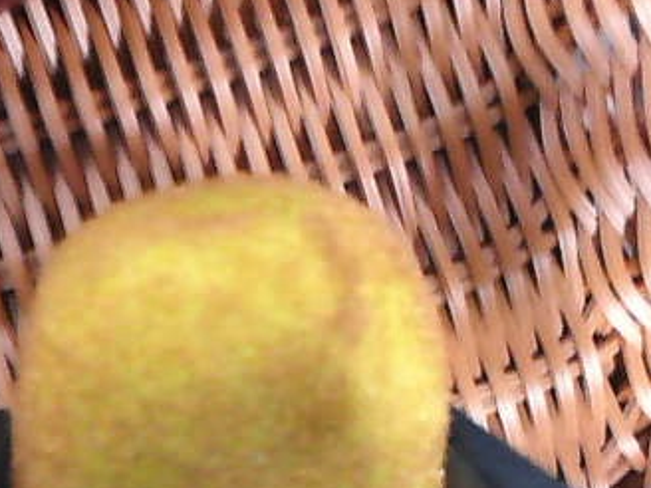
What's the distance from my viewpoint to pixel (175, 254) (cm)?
about 9.8 cm

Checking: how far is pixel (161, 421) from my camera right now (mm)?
about 92 mm

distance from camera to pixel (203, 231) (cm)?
about 10.1 cm

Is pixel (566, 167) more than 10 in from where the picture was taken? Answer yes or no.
no

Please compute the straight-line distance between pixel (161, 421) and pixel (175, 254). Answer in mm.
about 18 mm

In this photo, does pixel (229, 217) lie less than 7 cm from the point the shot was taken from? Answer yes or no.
no

